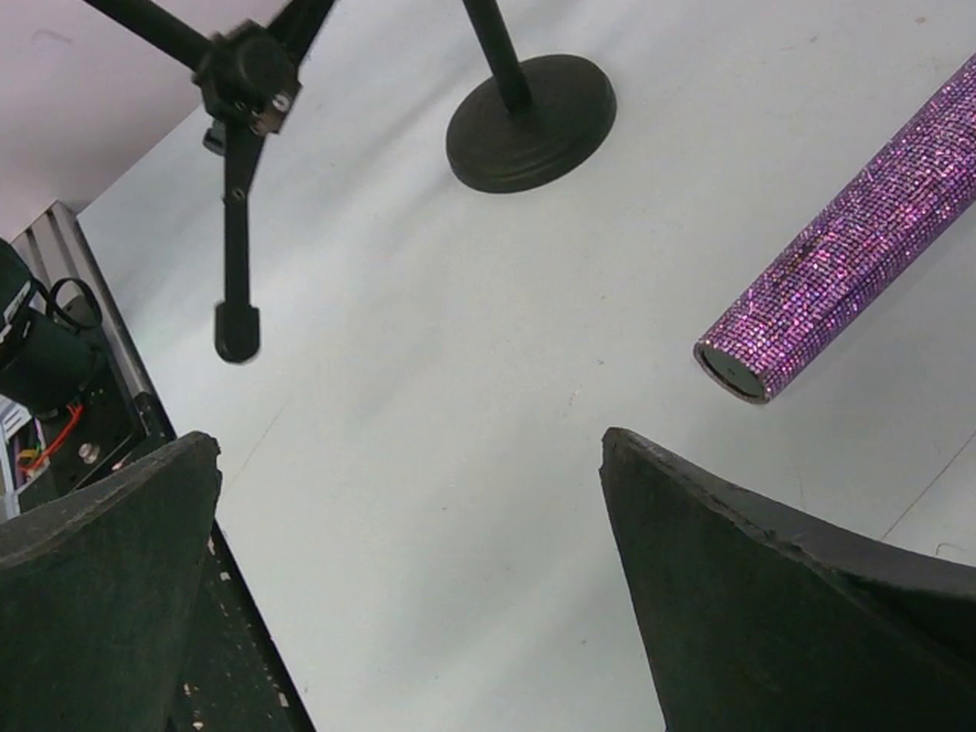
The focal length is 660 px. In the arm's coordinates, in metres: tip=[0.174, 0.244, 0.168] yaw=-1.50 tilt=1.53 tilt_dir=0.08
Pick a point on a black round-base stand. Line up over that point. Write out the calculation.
Black round-base stand: pixel (532, 121)
Going straight down, the gripper lands at: (583, 621)
Offset right in the picture: about 0.024 m (measured in the arm's xy plane; from this camera angle, the point appears left of the landing spot)
Offset up in the picture: about 0.287 m
Picture right, in the arm's axes = (cos(yaw), sin(yaw)) = (cos(-1.50), sin(-1.50)) = (0.071, -0.997)
Picture up, in the arm's axes = (-sin(yaw), cos(yaw)) = (0.997, 0.071)
Move = offset right * picture right + offset up * picture up = 0.024 * (0.071, -0.997) + 0.287 * (0.997, 0.071) = (0.288, -0.004) m
Goal = tip + move = (0.174, 0.244) + (0.288, -0.004) = (0.462, 0.240) m
Length of the move = sqrt(0.288^2 + (-0.004)^2) = 0.288 m
Lined up already (within 0.02 m)? 0.288 >= 0.02, so no
